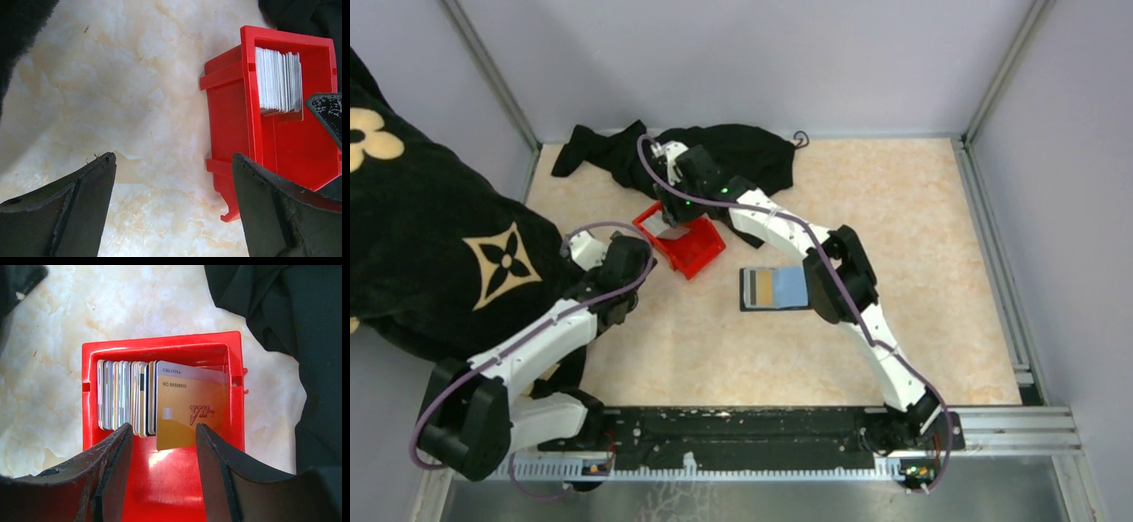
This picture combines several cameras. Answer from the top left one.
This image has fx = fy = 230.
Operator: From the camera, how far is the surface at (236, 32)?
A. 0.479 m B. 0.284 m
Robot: B.
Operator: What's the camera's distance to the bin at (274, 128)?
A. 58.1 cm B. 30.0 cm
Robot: B.
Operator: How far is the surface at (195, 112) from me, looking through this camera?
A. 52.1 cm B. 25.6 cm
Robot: B.
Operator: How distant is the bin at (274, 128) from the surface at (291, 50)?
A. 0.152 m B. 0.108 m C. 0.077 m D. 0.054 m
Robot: B.
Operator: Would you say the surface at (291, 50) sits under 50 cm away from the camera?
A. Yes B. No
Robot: A.
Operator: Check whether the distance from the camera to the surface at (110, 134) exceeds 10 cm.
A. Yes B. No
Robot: A.
